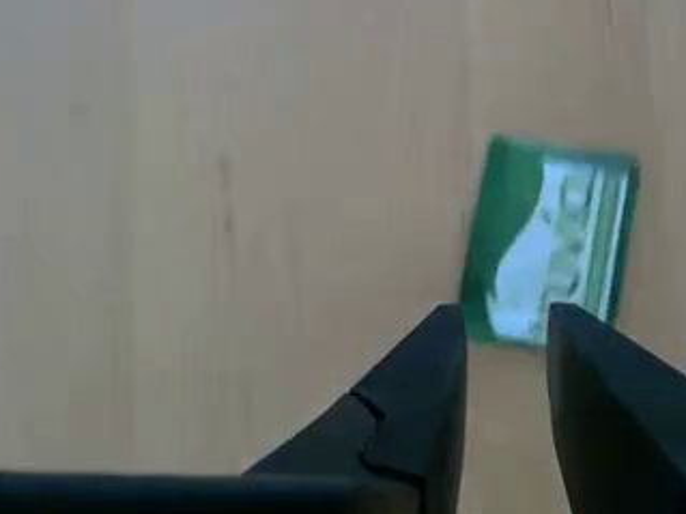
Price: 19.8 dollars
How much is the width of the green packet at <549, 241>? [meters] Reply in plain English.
I'd put it at 0.039 meters.
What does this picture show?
It shows a gripper positioned near a small rectangular item on a wooden surface.
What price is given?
The price given is 19.8 dollars.
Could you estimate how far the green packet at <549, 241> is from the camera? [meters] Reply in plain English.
I'd say 0.176 meters.
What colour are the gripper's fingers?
The gripper's fingers are black.
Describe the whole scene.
A flat, rectangular green and white item lies on a light wooden surface. Two dark gripper fingers reach in from the bottom of the view, with their tips near the item. The rest of the surface is bare apart from faint marks in the wood grain.
